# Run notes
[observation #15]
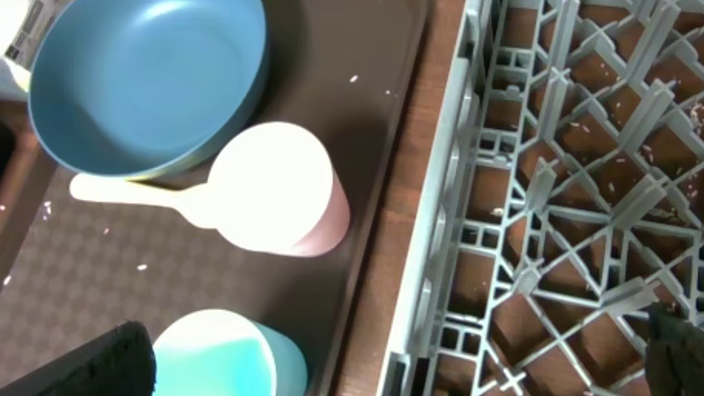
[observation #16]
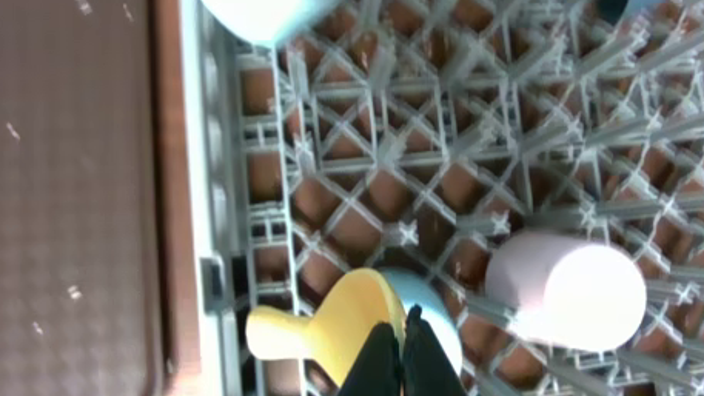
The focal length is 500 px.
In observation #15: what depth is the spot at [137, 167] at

16.2 inches

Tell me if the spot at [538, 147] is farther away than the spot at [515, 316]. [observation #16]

yes

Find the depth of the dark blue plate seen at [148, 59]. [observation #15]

17.7 inches

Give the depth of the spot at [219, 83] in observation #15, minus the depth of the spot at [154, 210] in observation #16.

2.7 inches

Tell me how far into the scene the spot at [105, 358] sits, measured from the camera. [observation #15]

3.4 inches

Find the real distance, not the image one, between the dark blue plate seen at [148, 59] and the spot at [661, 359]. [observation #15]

18.1 inches

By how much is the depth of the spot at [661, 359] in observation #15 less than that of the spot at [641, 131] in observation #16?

11.0 inches

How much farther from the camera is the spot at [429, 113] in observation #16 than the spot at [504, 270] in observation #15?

1.9 inches

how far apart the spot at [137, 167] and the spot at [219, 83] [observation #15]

3.7 inches

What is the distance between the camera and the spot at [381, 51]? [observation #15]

15.6 inches

